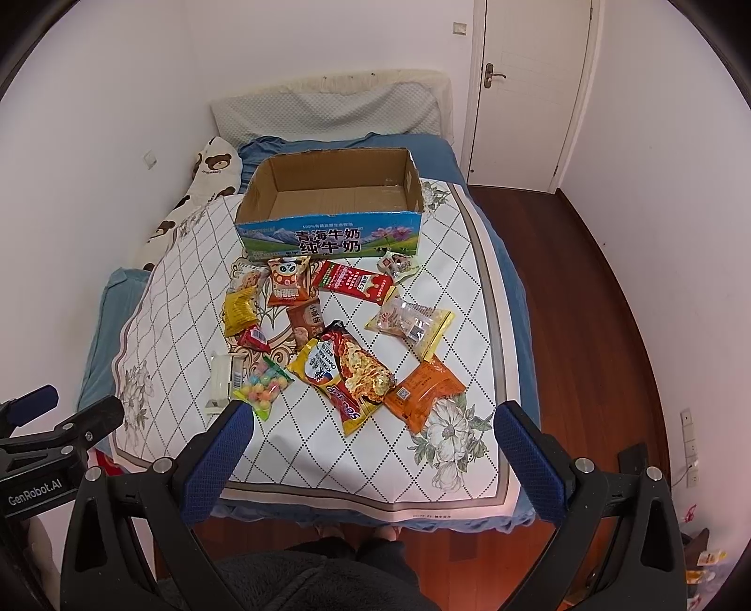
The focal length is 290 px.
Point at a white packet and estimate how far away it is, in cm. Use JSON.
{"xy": [223, 376], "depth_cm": 45.3}
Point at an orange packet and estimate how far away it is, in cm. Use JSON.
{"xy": [423, 393], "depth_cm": 41.8}
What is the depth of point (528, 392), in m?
0.458
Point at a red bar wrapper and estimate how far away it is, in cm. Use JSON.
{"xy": [355, 282], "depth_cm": 52.1}
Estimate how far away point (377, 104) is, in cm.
134.7
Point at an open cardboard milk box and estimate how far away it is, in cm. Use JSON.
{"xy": [329, 238], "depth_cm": 48.1}
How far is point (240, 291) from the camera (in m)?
0.512
